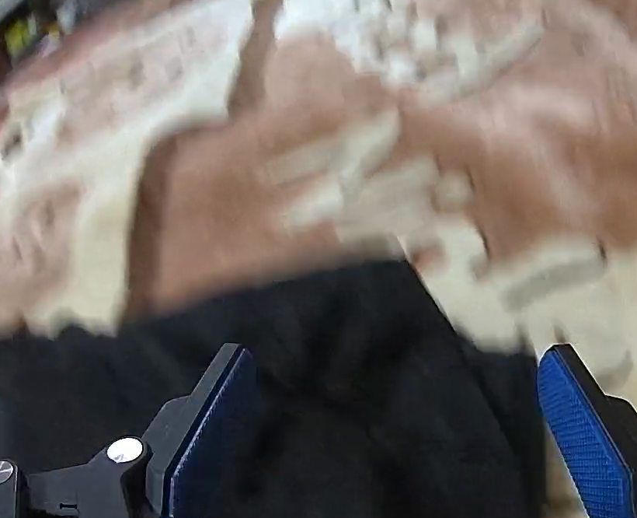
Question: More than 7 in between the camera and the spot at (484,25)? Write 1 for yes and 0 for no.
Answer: 1

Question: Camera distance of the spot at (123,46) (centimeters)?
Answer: Estimated at 88.5 cm.

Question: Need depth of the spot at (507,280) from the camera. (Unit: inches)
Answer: Close to 11.8 in.

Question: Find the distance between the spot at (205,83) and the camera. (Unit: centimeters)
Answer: Roughly 62.6 cm.

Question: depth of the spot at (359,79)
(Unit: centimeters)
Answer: I'd estimate 47.7 cm.

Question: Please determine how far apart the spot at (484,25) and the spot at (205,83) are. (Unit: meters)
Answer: Around 0.380 m, point to point.

